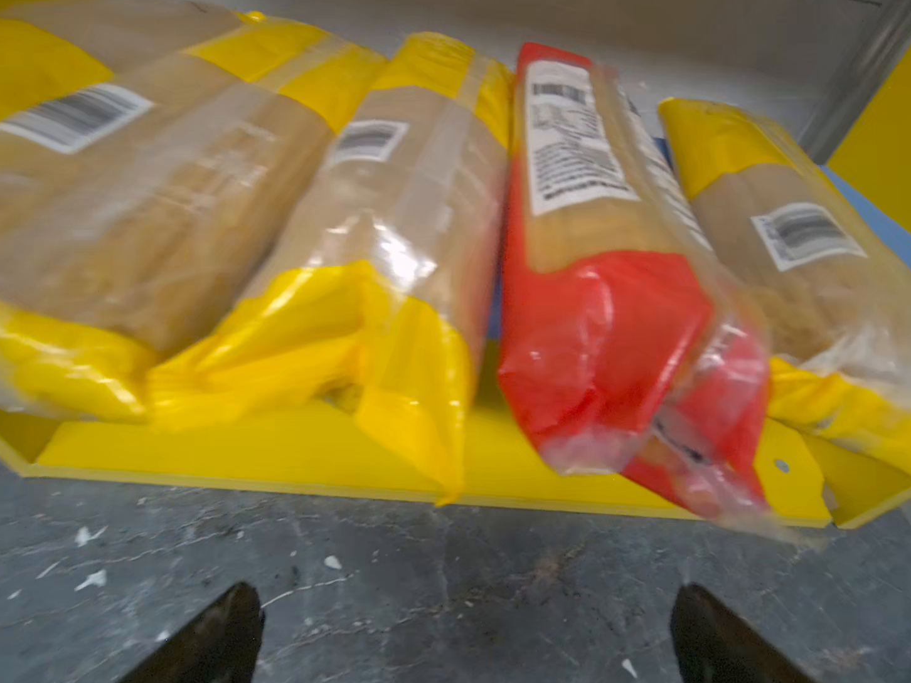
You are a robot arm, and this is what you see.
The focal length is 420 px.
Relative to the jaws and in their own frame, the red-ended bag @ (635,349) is 4cm right, 5cm up and 3cm forward.
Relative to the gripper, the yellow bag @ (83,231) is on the left.
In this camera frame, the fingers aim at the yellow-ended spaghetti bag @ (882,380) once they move up.
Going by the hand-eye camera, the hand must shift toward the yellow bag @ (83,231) up.
